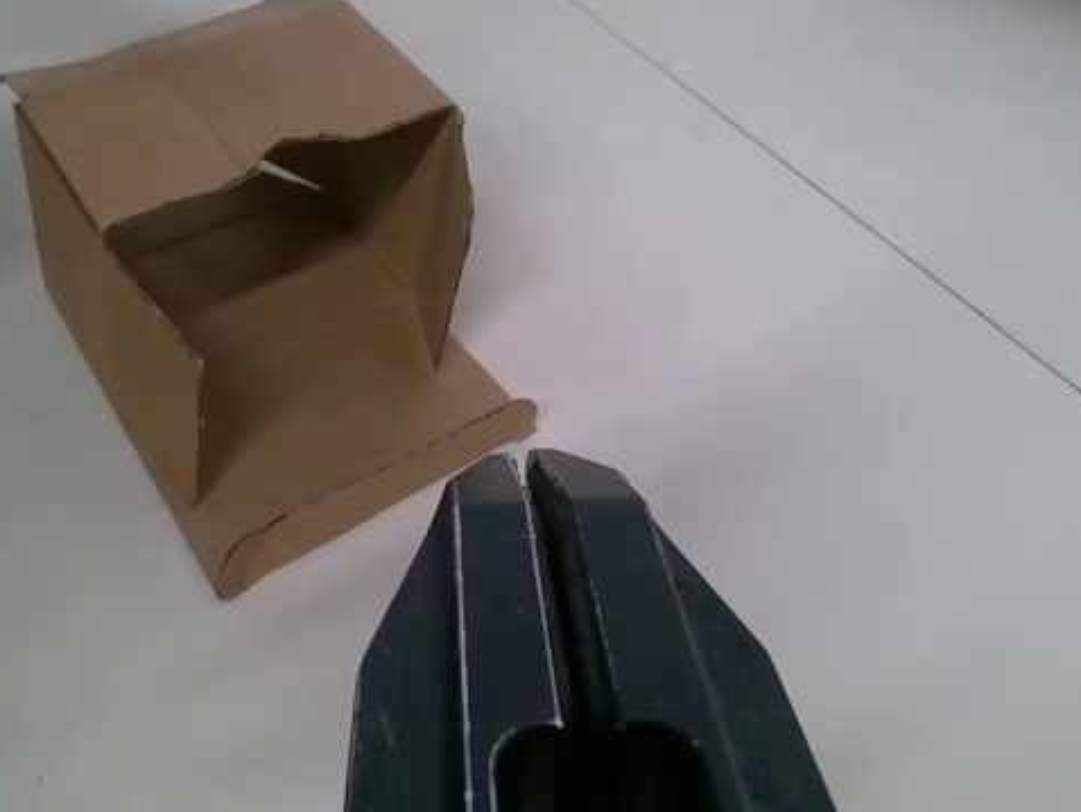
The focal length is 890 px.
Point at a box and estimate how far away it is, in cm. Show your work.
Position in the image: (231, 342)
Opposite edges: (198, 25), (355, 523)
Apparent span = sqrt((355 - 198)^2 + (523 - 25)^2) = 522 px
Physical span ≈ 14.5 cm
Depth = focal length * physical span / apparent span = 890 * 14.5 / 522 = 24.7 cm
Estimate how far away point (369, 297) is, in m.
0.268
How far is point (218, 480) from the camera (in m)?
0.225
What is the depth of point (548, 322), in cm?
27.6
